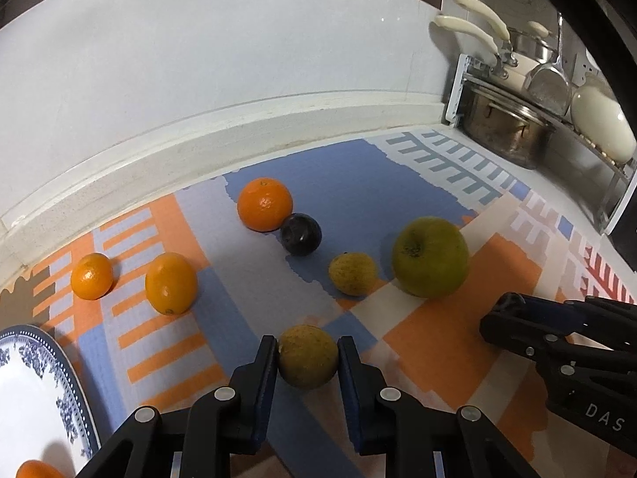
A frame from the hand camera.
Do you know how wide the speckled yellow-green fruit is? (Unit: millimetres) Format: JSON
Answer:
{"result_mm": 24}
